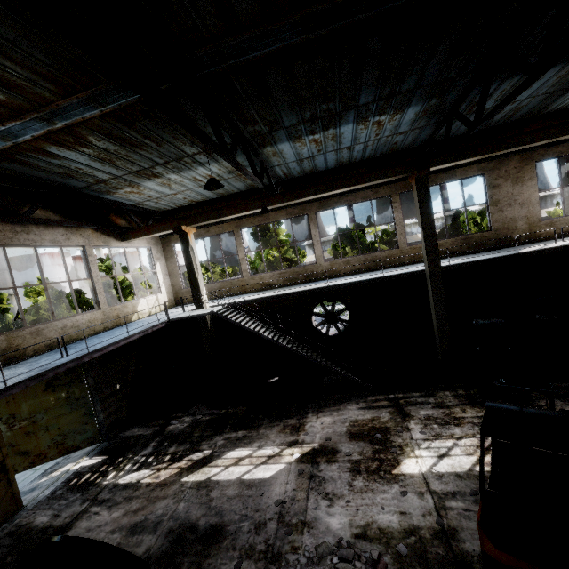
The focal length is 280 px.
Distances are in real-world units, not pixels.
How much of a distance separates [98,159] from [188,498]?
10.0 metres

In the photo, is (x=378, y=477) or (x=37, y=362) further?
(x=37, y=362)

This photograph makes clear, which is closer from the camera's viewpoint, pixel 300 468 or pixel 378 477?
pixel 378 477

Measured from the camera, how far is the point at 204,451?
30.1 feet

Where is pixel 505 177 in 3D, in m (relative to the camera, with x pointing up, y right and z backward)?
(4.81, 9.93, -12.78)

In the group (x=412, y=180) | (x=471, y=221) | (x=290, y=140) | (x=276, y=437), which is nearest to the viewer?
(x=276, y=437)

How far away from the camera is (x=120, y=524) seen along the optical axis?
6953 mm

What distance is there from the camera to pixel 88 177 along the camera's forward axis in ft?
32.5

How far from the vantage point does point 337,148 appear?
11.6 m

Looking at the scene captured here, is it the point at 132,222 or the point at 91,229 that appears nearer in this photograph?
the point at 91,229

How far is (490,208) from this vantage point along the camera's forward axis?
513 inches

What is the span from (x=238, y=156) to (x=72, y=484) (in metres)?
12.1

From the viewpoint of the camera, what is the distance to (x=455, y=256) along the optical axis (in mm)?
13555

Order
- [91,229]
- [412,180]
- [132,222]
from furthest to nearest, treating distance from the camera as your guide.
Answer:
[132,222]
[91,229]
[412,180]

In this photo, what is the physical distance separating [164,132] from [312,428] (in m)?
9.99

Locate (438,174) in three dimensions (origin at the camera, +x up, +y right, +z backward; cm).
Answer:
(512, 719, -1326)

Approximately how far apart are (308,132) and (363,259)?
6855mm

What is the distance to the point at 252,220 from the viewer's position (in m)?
15.1

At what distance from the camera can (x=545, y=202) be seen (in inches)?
1957

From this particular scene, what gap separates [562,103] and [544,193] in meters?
56.3

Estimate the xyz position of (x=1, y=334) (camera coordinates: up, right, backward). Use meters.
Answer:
(-1.45, -8.18, -8.22)

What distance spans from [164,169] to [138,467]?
33.2 ft

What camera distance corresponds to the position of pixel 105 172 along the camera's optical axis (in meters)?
9.80
